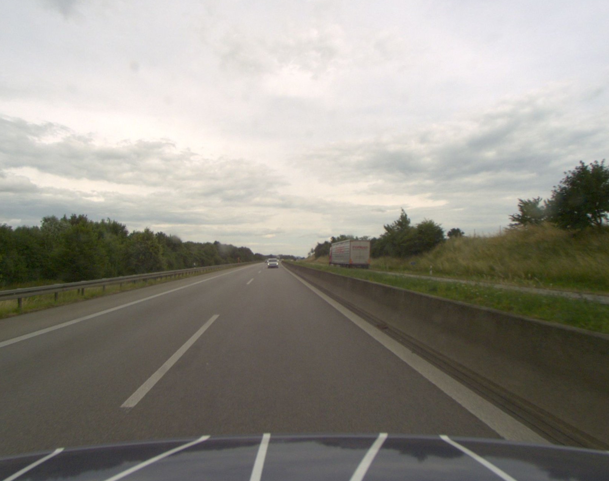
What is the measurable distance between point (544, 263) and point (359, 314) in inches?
1006

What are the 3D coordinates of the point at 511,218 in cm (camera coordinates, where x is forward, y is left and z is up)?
(4263, -2324, 235)

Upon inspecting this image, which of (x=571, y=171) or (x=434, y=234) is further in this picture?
(x=434, y=234)

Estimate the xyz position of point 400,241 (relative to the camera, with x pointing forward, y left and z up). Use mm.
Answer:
(60122, -15547, -359)

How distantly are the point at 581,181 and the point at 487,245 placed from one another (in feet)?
42.7

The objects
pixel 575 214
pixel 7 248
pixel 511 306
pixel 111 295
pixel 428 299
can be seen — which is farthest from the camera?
pixel 7 248

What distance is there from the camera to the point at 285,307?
1153cm

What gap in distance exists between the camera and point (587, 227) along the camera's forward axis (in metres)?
29.9

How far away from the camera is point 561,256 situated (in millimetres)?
28890

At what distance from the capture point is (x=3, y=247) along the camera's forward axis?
39075 millimetres

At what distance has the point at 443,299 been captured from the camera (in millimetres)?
6891

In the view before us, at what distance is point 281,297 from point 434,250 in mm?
42296

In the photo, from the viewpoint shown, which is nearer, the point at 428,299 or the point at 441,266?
the point at 428,299

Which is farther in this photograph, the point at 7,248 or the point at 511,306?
the point at 7,248

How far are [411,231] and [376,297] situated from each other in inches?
1929

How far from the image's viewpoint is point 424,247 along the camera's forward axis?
54.5m

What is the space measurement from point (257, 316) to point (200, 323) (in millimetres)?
1665

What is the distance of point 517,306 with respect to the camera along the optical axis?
213 inches

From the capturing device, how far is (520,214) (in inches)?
1717

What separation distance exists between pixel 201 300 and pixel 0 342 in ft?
24.5

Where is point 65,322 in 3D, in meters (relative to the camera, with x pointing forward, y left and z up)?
(9.05, 6.89, -2.33)

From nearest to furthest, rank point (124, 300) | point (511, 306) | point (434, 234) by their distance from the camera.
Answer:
point (511, 306) → point (124, 300) → point (434, 234)

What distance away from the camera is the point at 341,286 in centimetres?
1314
